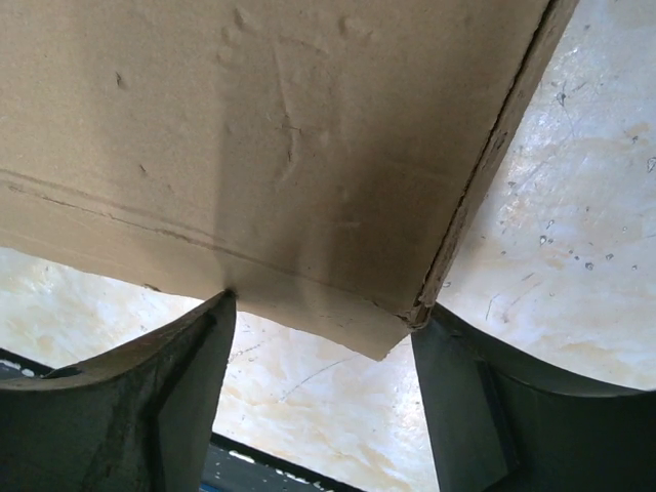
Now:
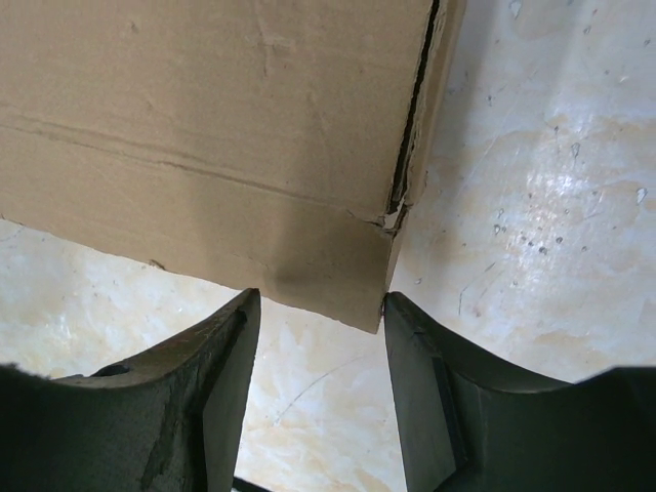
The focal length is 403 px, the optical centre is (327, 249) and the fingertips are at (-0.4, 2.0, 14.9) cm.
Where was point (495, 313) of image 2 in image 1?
[525, 320]
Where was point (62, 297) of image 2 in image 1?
[45, 268]
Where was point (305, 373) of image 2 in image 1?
[315, 360]
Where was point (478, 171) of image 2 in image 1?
[533, 178]
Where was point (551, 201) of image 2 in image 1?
[610, 217]
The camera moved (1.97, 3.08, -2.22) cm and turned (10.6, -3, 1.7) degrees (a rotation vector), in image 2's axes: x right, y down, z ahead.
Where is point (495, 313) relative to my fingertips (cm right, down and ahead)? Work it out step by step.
Match in image 1: (525, 320)
Lens distortion: small
Corrected for the turn = (525, 320) rotated by (-10.6, 3, -1.7) degrees = (566, 397)
Parallax in y = 397 - 313 = 84 px
Pixels from centre = 397 - 249 = 148 px
Depth = (focal length * move down - pixels from centre * move ahead) / parallax = (403 * 3.08 - 148 * (-2.22)) / 84 = (1241.24 - (-328.56)) / 84 = 1569.8 / 84 = 18.7 cm
Right of the camera = (x - centre x) * depth / focal length = (495 - 327) * 18.7 / 403 = 7.8 cm
Down from the camera = (y - centre y) * depth / focal length = (313 - 249) * 18.7 / 403 = 3.0 cm
Offset = (right, down, depth) - fingertips = (7.8, 3.0, 18.7) - (-0.4, 2.0, 14.9) = (8.2, 1.0, 3.8) cm
Would the fingertips close on that exact spot? no
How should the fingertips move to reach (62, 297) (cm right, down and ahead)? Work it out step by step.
Match in image 1: (45, 268)
Lens distortion: small
Corrected for the turn = (45, 268) rotated by (-10.6, 3, -1.7) degrees = (70, 350)
Parallax in y = 350 - 297 = 53 px
Pixels from centre = 350 - 249 = 101 px
Depth = (focal length * move down - pixels from centre * move ahead) / parallax = (403 * 3.08 - 101 * (-2.22)) / 53 = (1241.24 - (-224.22)) / 53 = 1465.46 / 53 = 27.7 cm
Right of the camera ~ -18.5 cm
Down from the camera ~ 3.4 cm
Offset = (right, down, depth) - fingertips = (-18.5, 3.4, 27.7) - (-0.4, 2.0, 14.9) = (-18.1, 1.4, 12.8) cm
Would the fingertips close on that exact spot? no
